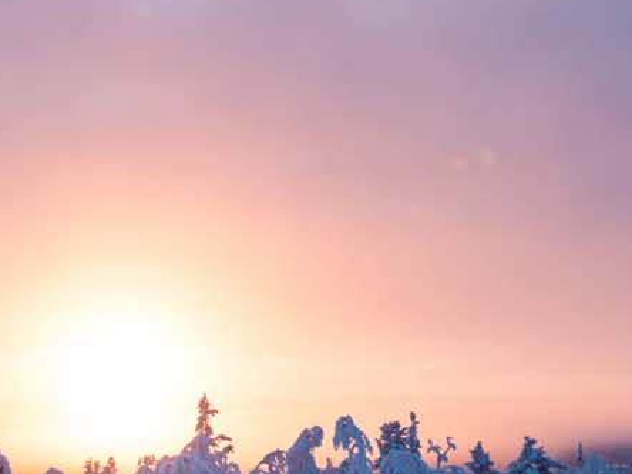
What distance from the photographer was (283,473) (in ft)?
124

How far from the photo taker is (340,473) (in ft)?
124

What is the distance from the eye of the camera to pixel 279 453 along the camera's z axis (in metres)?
37.0

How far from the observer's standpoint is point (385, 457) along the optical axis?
119ft
